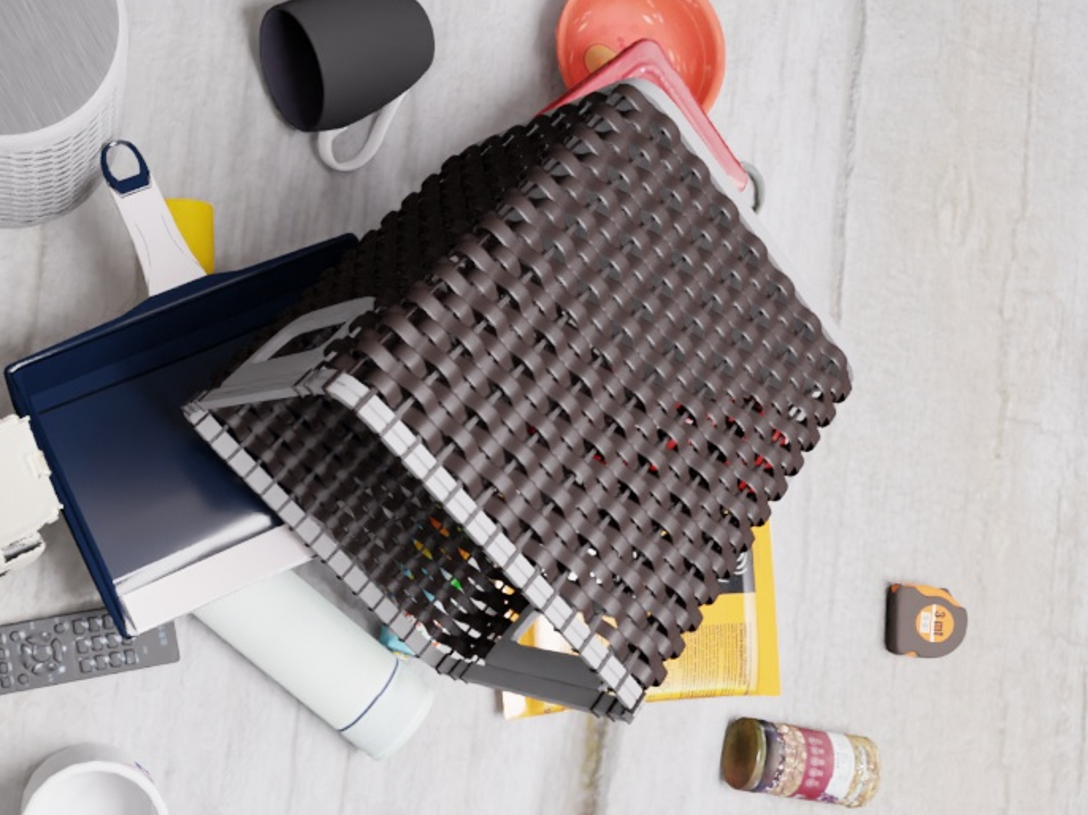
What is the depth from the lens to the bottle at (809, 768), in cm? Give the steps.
Edges: (721, 750), (879, 777)
True span across the view ≈ 12.1 cm
Apparent span = sqrt((879 - 721)^2 + (777 - 750)^2) = 160 px
Focal length ≈ 1460 px
Depth = focal length * true span / apparent span = 1460 * 12.1 / 160 = 110.4 cm
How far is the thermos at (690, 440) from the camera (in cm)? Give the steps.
Edges: (501, 401), (838, 401)
True span across the view ≈ 24.1 cm
Apparent span = 838 - 501 = 337 px
Depth = focal length * true span / apparent span = 1460 * 24.1 / 337 = 104.4 cm
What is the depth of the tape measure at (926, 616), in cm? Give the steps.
Edges: (885, 620), (967, 620)
True span across the view ≈ 6.4 cm
Apparent span = 967 - 885 = 82 px
Depth = focal length * true span / apparent span = 1460 * 6.4 / 82 = 114.0 cm
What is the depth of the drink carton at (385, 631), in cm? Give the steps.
Edges: (441, 518), (395, 655)
True span across the view ≈ 10.2 cm
Apparent span = sqrt((441 - 395)^2 + (655 - 518)^2) = 145 px
Depth = focal length * true span / apparent span = 1460 * 10.2 / 145 = 102.7 cm
